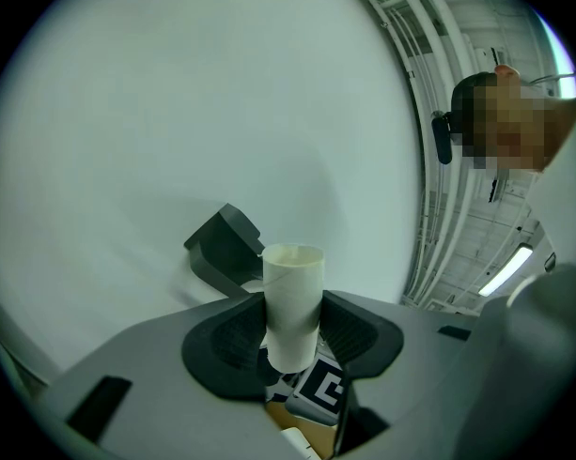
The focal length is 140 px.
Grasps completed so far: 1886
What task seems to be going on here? Gripping a white cylinder
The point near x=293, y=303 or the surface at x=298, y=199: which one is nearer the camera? the point near x=293, y=303
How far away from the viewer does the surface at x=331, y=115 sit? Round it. 28 cm
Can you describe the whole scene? A wide-angle view shows a white cylinder held between two dark gripper jaws, with black-and-white marker patterns visible below it. A large pale surface fills much of the background, with a dark angular object in front of it. At the right, a person with a blurred face is visible beneath a ceiling with white pipes and a bright light.
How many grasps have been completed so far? So far, 1886 grasps have been completed.
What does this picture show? A dark two-jawed gripper holds a white cylindrical object in front of a plain pale surface, with a person at the right edge.
